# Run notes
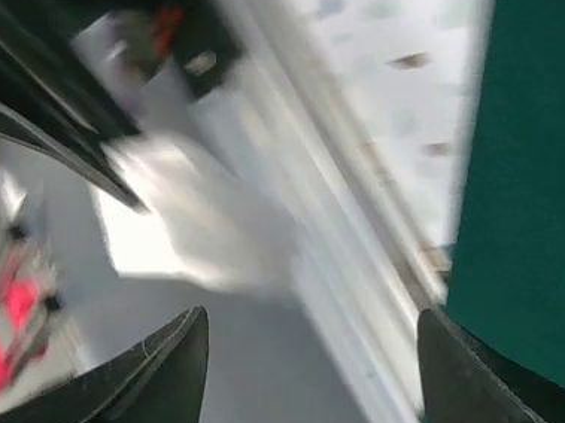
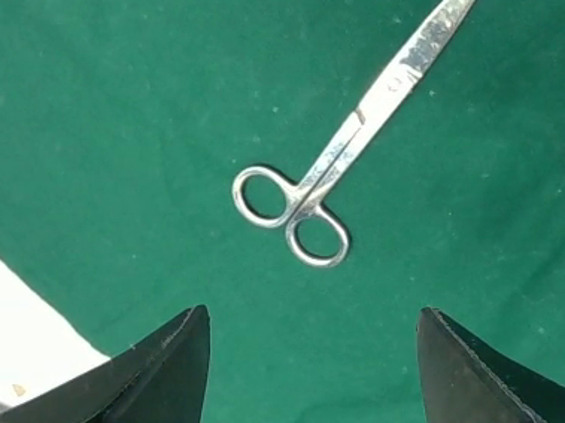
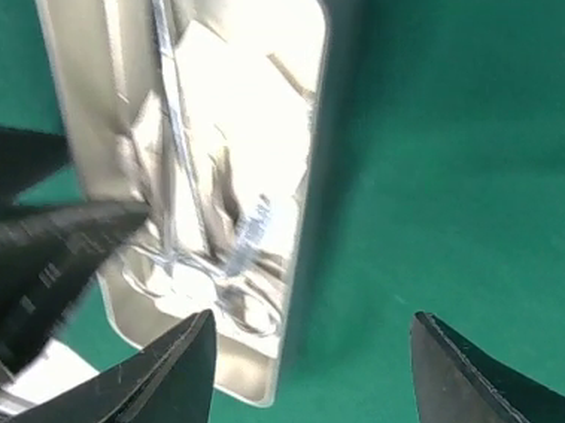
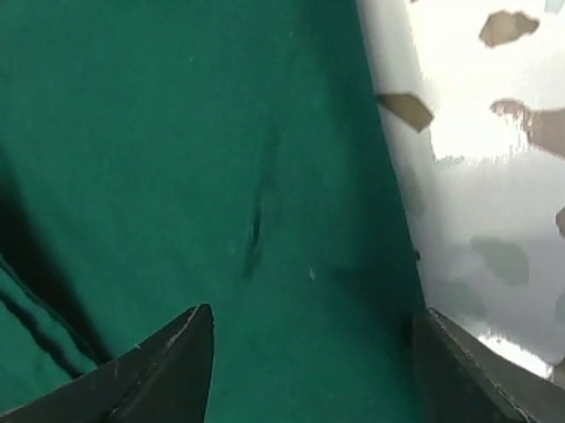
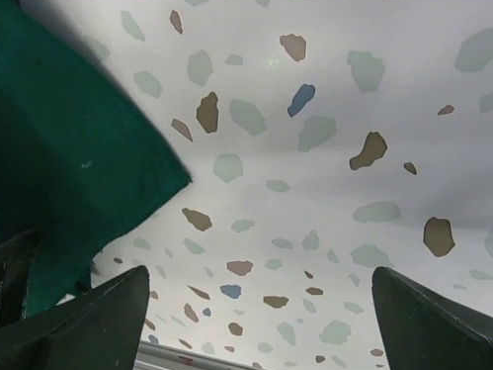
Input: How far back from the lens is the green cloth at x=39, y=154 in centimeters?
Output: 22.3
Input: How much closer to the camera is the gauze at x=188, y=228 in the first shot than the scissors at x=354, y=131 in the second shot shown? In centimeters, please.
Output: 7.2
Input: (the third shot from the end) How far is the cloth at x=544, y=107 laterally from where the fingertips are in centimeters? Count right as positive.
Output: 6.1
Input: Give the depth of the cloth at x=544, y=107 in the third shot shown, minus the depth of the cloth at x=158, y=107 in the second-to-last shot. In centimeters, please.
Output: -4.9
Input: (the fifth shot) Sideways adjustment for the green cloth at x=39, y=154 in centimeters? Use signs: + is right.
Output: -12.9
